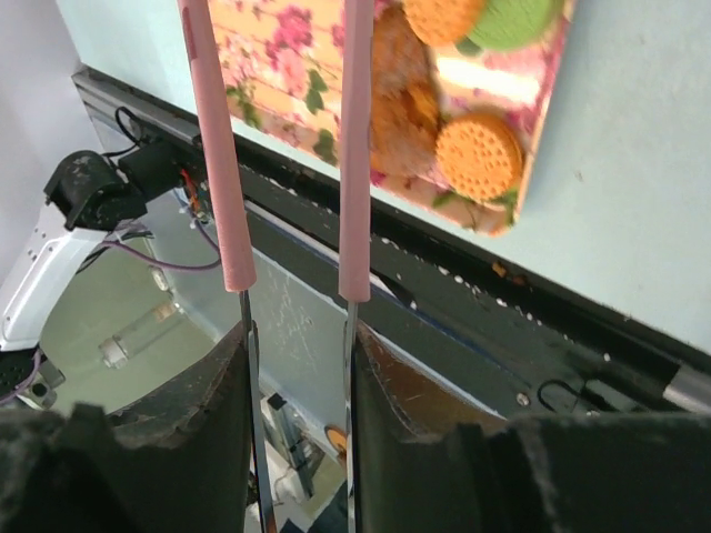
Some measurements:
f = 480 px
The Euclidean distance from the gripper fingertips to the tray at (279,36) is 26 cm.
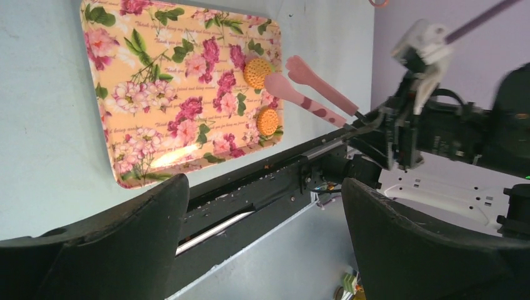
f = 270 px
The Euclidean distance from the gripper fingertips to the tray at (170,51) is 26 cm.
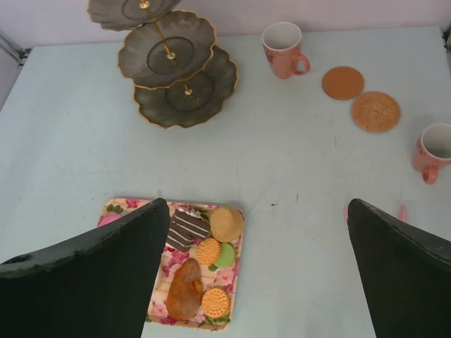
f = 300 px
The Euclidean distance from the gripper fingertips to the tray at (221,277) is 43 cm.
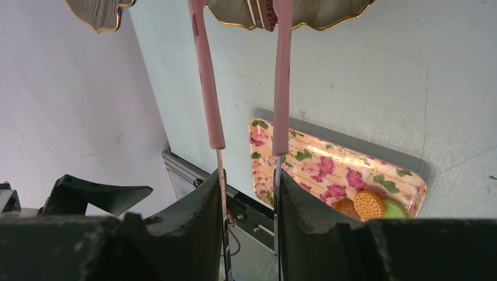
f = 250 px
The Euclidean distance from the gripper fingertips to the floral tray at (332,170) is 29 cm.
